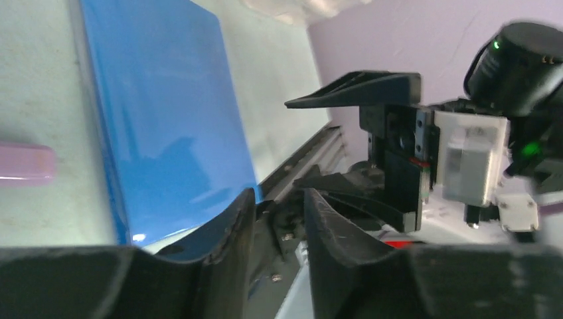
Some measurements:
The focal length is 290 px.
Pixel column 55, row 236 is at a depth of seven inches.
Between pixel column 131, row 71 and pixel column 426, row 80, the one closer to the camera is pixel column 131, row 71.
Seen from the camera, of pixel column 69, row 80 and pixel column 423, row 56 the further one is pixel column 423, row 56.
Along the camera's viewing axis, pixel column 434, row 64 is twenty-three inches out.
